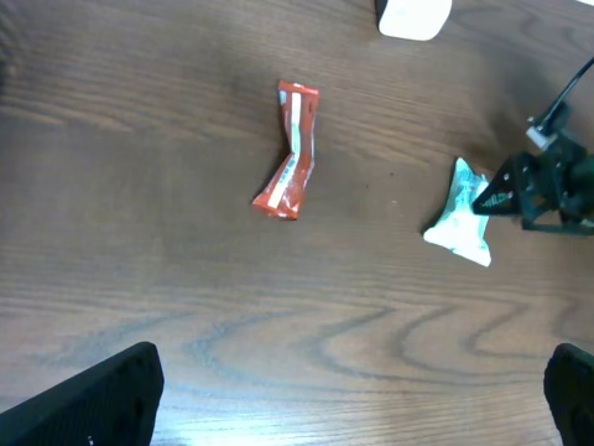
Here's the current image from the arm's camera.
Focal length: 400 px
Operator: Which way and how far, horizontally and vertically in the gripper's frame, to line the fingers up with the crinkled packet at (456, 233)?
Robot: 0.126 m to the right, 0.159 m down
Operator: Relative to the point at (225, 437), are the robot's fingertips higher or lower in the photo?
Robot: higher
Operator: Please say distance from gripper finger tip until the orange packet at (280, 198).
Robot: 0.350 m
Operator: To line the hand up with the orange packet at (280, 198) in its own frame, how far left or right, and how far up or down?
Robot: 0.079 m to the left, 0.094 m down
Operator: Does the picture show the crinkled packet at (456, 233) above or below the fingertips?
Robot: above
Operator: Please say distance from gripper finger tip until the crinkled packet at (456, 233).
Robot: 0.423 m
